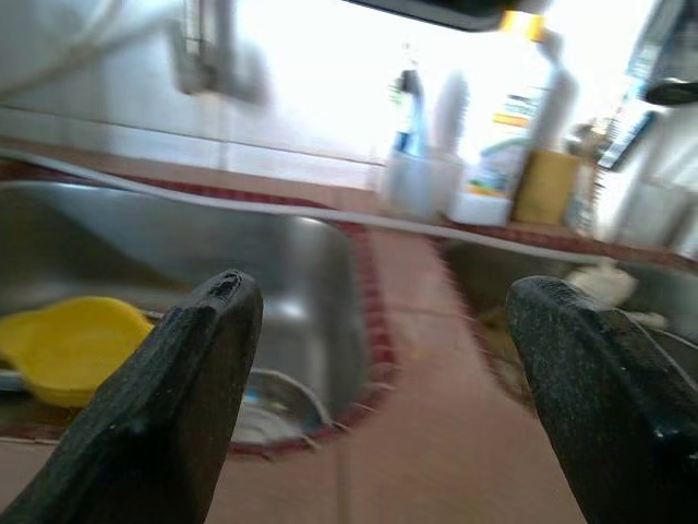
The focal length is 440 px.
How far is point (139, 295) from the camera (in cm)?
51.4
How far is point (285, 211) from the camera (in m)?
0.478
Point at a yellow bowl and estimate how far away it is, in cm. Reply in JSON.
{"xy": [69, 344], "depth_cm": 40.5}
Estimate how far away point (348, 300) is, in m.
0.402
